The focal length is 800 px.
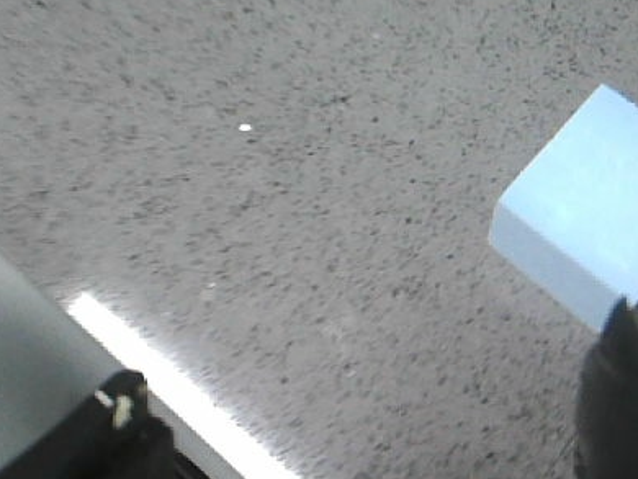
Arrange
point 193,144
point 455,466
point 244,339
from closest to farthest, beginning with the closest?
1. point 455,466
2. point 244,339
3. point 193,144

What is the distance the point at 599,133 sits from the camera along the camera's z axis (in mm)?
288

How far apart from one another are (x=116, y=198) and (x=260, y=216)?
0.215 ft

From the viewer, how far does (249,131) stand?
0.364 metres

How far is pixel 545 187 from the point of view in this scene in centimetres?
28.5

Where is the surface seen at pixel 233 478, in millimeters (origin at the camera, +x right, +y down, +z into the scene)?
(-34, 94, 326)

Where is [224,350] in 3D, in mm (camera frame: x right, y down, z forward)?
(-39, 46, 338)

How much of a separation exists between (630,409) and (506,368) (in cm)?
23.4

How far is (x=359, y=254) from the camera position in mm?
343

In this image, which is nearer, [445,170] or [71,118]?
[445,170]

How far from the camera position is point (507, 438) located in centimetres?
31.7

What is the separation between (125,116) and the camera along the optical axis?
37.4 cm

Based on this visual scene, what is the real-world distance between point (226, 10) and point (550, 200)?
0.189 metres

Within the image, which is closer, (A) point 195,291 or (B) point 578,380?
(B) point 578,380

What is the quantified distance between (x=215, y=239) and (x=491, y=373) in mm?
129

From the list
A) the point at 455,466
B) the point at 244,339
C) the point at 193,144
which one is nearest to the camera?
the point at 455,466

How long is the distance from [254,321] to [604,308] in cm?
14.0

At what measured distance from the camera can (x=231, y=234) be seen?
35.2 centimetres

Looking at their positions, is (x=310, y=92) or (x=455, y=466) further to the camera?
(x=310, y=92)

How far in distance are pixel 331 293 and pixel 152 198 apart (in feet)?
0.299

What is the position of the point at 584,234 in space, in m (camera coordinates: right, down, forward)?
(0.093, -0.002, 0.278)

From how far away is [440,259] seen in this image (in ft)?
1.111

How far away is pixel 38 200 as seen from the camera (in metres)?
0.366
